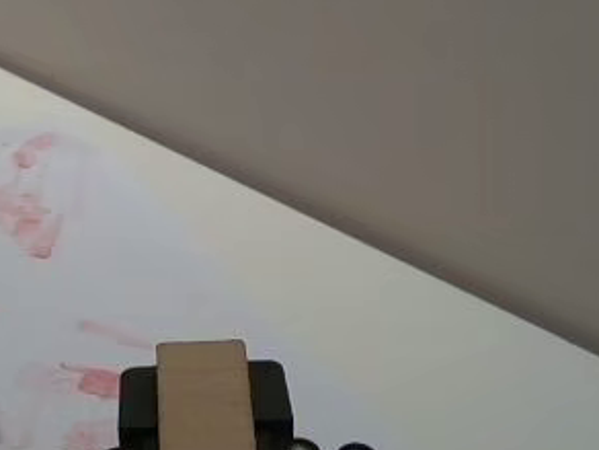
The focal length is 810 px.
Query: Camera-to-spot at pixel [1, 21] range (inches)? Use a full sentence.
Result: Relative to the camera, the spot at pixel [1, 21] sits at a depth of 18.2 inches.
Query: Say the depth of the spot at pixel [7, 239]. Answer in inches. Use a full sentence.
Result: Along the camera's viewing axis, the spot at pixel [7, 239] is 13.9 inches out.
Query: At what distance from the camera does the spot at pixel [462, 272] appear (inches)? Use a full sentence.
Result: From where the picture was taken, the spot at pixel [462, 272] is about 16.5 inches away.
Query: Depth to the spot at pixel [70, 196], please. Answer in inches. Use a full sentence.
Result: The picture puts the spot at pixel [70, 196] at a depth of 15.3 inches.
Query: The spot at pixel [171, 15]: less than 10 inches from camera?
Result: No
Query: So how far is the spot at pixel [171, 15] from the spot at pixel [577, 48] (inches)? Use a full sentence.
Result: From the spot at pixel [171, 15] to the spot at pixel [577, 48] it is 7.8 inches.
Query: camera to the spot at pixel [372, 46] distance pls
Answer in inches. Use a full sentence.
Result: The z-distance from the camera to the spot at pixel [372, 46] is 15.1 inches.
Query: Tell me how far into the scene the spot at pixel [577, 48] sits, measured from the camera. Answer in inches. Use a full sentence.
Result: In camera coordinates, the spot at pixel [577, 48] has a depth of 13.8 inches.
